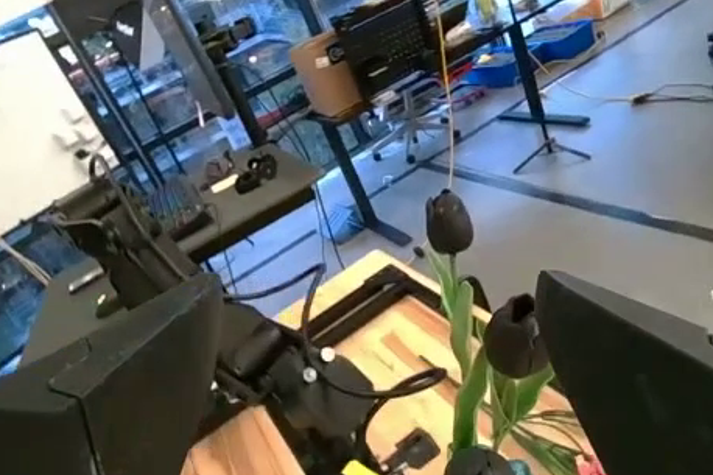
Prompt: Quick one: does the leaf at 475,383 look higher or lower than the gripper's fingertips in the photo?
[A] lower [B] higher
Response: A

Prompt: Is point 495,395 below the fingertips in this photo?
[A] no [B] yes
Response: B

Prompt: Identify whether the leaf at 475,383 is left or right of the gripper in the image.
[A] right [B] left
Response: A

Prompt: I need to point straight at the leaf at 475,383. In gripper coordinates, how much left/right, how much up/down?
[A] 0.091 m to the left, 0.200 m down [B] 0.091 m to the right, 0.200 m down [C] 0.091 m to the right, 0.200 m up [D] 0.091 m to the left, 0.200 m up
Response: B

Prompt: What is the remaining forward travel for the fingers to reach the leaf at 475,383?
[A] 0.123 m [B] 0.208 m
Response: B

